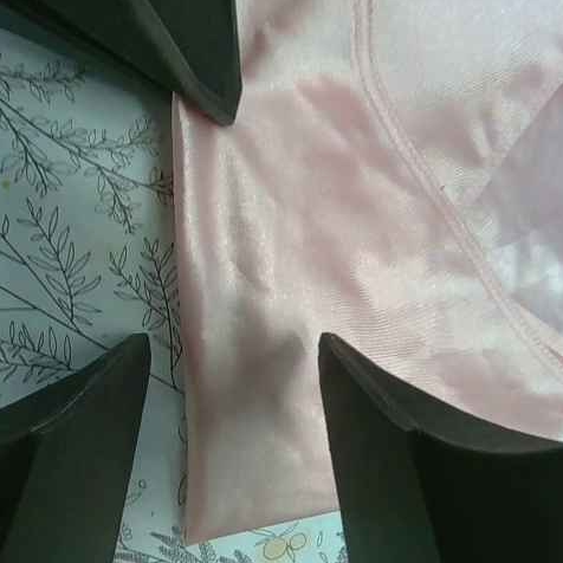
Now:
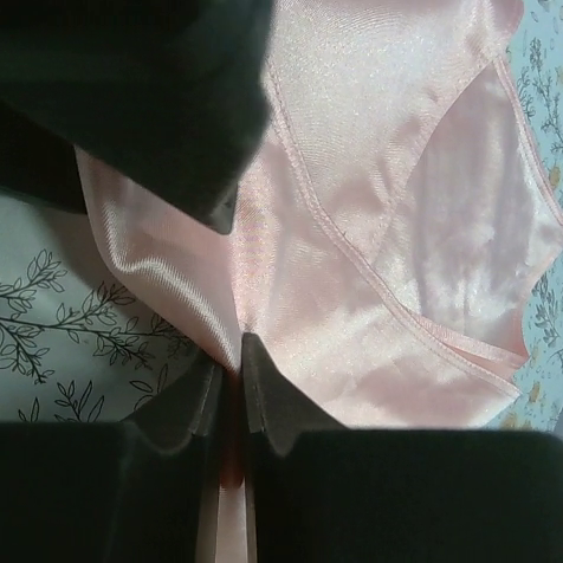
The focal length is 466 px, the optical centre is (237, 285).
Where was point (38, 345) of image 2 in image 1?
[131, 199]
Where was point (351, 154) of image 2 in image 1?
[466, 72]
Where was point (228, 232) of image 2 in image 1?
moved
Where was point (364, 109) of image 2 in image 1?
[487, 24]
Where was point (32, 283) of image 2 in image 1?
[132, 143]
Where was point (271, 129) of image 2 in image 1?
[373, 33]
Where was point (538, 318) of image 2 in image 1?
out of view
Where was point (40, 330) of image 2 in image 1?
[135, 186]
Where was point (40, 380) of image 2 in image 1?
[130, 230]
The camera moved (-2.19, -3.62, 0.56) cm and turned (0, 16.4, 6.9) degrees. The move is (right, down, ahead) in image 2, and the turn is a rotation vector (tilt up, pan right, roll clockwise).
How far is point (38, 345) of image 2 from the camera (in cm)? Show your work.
Same point in image 1: (131, 199)
Lens distortion: small
With the camera's turn undone = (131, 199) rotated by (0, -16.4, -6.9) degrees = (-35, 212)
Disparity in y = 212 − 345 = -133 px
Pixels from centre = 212 − 285 = -73 px
Depth = (focal length × move down − pixels from centre × move ahead) ÷ disparity = (466 × (-3.62) − (-73) × 0.56) ÷ (-133) = (-1686.92 − (-40.88)) ÷ (-133) = -1646.04 ÷ (-133) = 12.4 cm
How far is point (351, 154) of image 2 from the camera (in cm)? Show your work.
Same point in image 1: (466, 72)
Lens distortion: small
With the camera's turn undone = (466, 72) rotated by (0, -16.4, -6.9) degrees = (293, 73)
Disparity in y = 73 − 154 = -81 px
Pixels from centre = 73 − 285 = -212 px
Depth = (focal length × move down − pixels from centre × move ahead) ÷ disparity = (466 × (-3.62) − (-212) × 0.56) ÷ (-81) = (-1686.92 − (-118.72)) ÷ (-81) = -1568.2 ÷ (-81) = 19.4 cm
